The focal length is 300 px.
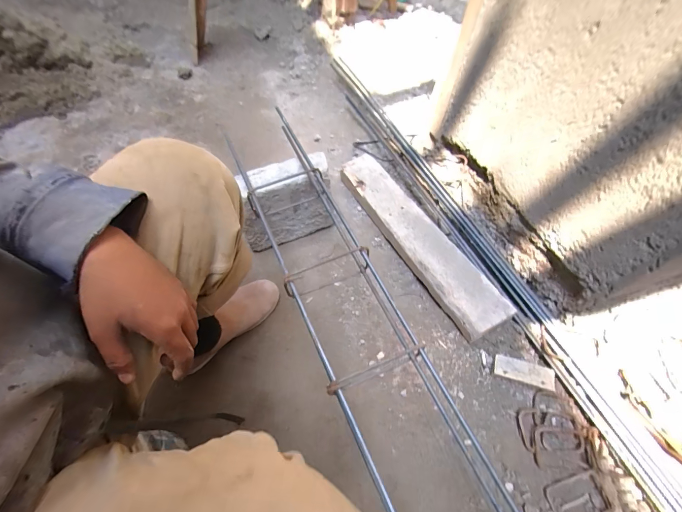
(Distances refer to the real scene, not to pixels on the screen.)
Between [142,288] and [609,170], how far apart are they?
618 millimetres

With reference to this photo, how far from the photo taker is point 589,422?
0.561m

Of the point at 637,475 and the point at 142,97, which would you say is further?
the point at 142,97

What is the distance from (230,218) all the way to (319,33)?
4.550 ft

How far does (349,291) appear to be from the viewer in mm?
729

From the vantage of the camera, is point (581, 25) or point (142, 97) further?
point (142, 97)

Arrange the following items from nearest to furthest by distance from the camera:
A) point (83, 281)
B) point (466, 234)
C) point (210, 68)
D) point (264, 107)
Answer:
point (83, 281), point (466, 234), point (264, 107), point (210, 68)

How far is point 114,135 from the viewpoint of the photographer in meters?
1.033

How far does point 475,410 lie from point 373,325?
0.253 metres

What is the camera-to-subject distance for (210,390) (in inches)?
24.51

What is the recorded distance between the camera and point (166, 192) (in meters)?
0.314

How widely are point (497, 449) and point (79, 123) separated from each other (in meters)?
1.527

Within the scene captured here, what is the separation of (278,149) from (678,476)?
1.197 meters

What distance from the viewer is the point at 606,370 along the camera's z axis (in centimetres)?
58.2

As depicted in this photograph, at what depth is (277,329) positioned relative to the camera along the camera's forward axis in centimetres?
69.0

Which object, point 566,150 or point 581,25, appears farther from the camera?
point 566,150

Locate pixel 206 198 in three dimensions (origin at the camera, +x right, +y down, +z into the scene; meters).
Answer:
(-0.150, -0.064, 0.340)

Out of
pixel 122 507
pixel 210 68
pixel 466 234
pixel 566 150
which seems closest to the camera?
pixel 122 507

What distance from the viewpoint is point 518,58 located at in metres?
0.533

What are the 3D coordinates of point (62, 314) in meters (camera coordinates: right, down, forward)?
(-0.251, 0.053, 0.275)

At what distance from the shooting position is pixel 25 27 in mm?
1064

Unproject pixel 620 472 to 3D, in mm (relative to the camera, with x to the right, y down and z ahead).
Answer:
(477, 369, 519)

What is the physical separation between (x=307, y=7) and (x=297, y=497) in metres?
1.684
